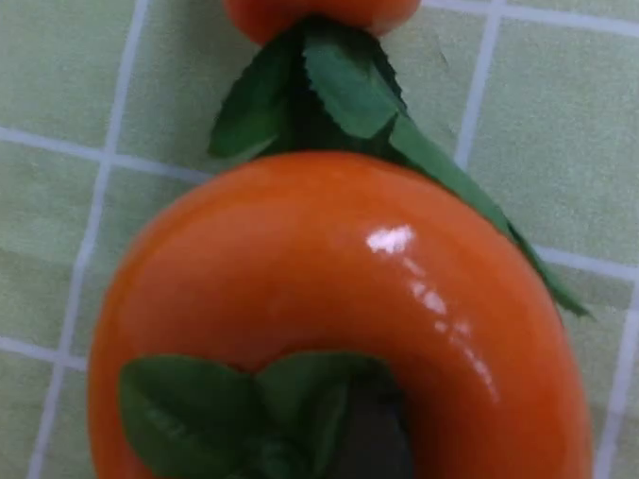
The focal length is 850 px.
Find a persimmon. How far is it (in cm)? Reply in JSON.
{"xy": [320, 251], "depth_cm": 11.5}
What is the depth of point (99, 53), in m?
0.206
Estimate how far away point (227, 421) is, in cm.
12.0
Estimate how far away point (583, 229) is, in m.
0.173
